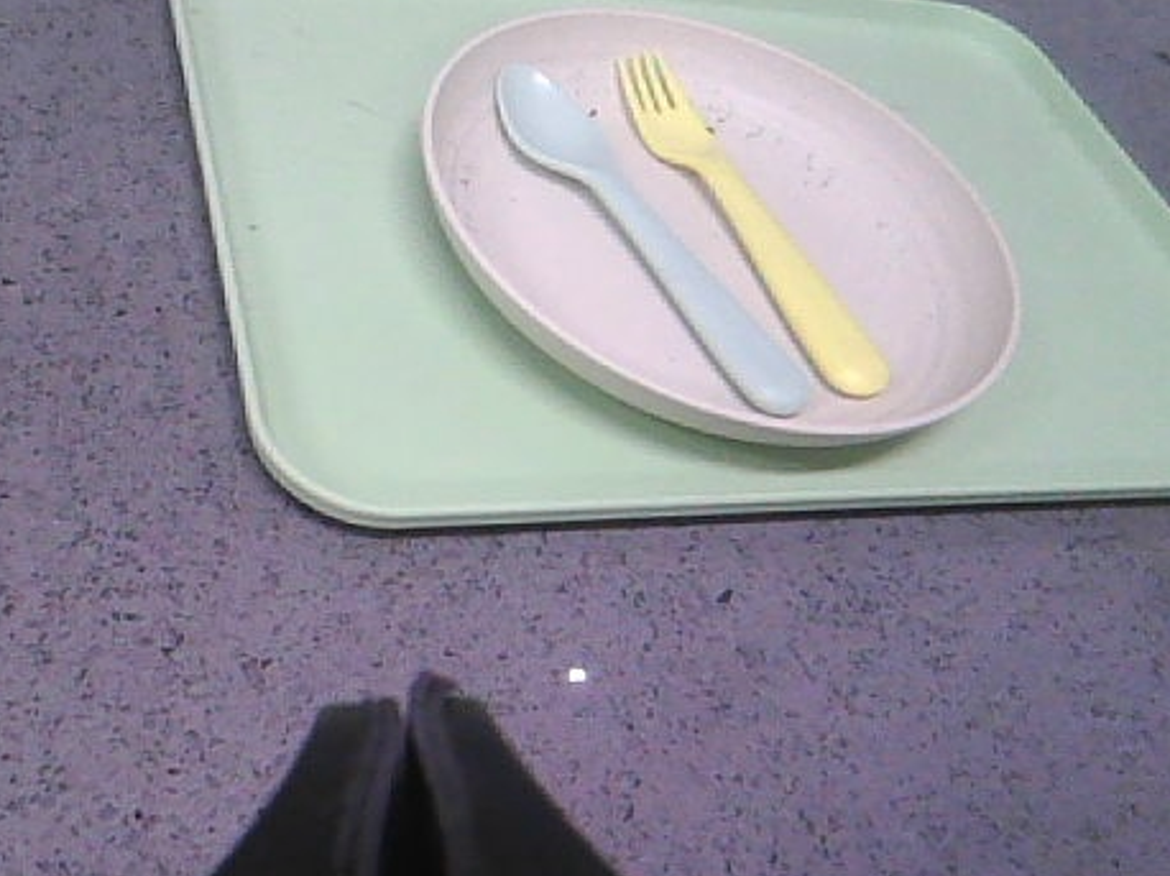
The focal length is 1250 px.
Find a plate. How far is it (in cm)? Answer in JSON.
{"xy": [867, 192], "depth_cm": 44.8}
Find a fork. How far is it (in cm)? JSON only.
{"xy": [668, 121], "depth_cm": 45.2}
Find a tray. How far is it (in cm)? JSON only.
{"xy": [402, 409], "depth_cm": 34.9}
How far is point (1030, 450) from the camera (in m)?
0.399
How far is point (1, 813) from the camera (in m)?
0.258
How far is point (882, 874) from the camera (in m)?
0.297
